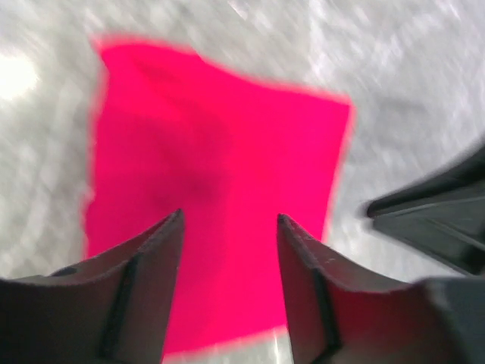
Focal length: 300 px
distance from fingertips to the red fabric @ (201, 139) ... 11.3 centimetres
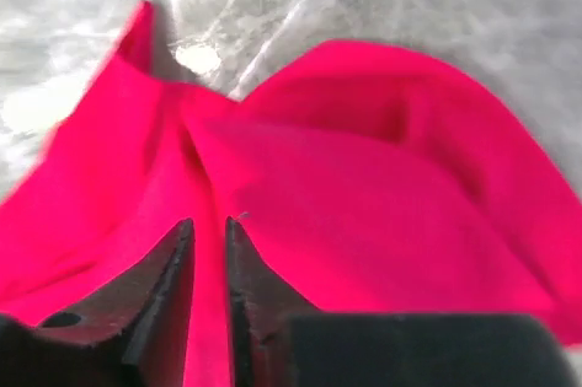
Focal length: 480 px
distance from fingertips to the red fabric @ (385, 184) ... 13.4 centimetres
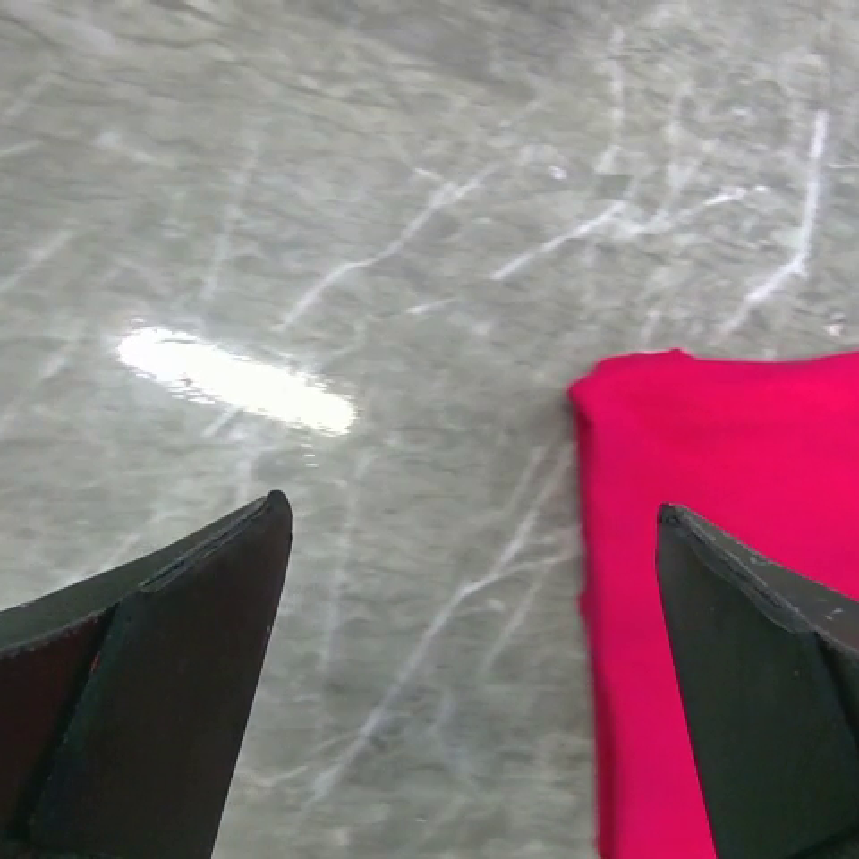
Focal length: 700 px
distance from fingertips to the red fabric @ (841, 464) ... 28.4 centimetres
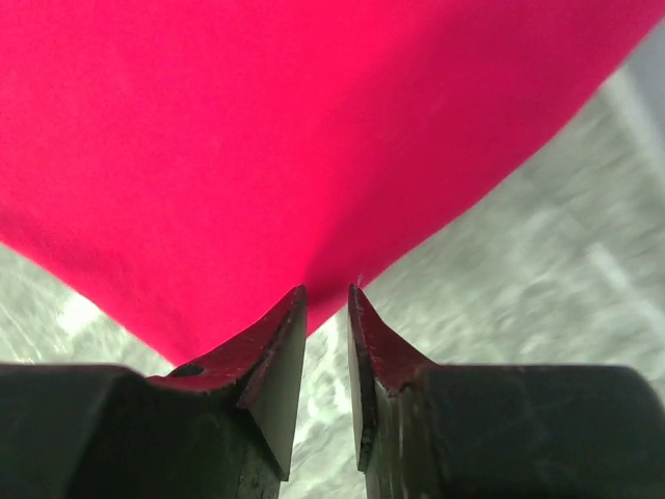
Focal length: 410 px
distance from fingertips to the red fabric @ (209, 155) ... 7.2 centimetres
